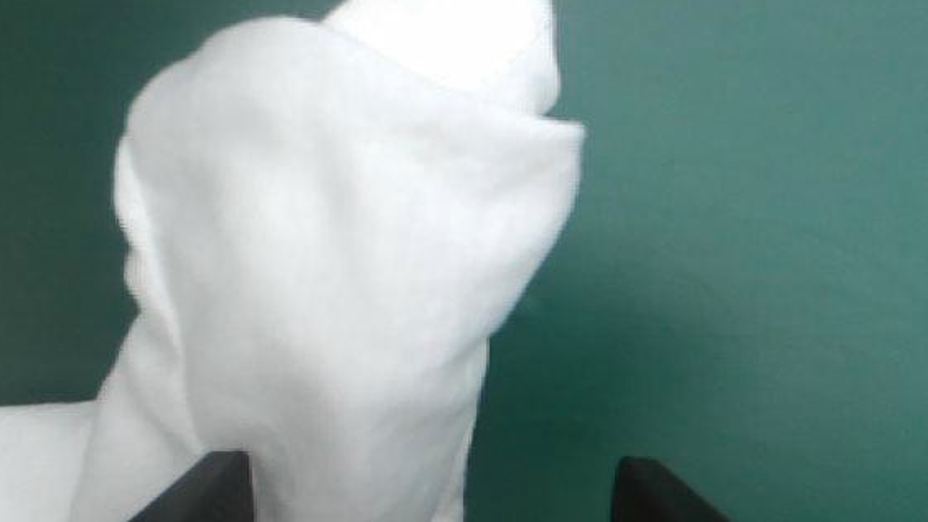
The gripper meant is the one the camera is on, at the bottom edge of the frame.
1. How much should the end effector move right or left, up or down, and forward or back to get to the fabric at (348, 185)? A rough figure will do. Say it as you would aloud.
eleven millimetres left, fifty millimetres up, zero millimetres back
